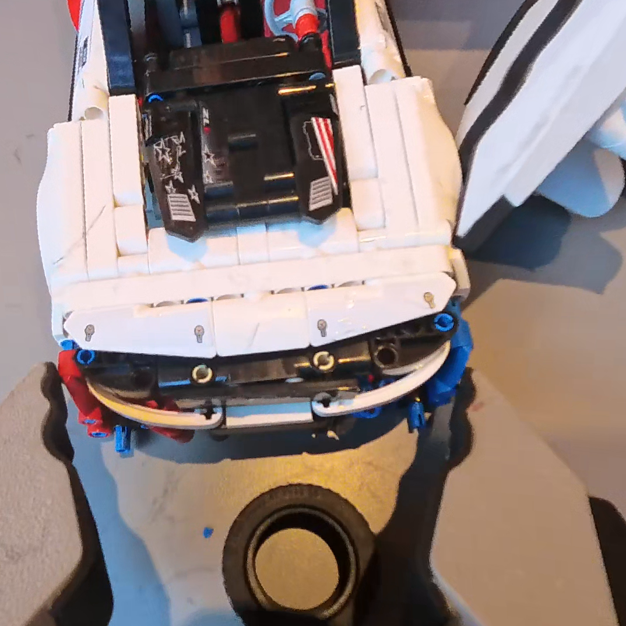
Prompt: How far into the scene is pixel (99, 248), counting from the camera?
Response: Approx. 4.8 inches

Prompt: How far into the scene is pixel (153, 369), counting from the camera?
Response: Approx. 4.7 inches

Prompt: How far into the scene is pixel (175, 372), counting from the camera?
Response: Approx. 4.6 inches

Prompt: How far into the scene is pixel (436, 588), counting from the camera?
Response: Approx. 2.5 inches

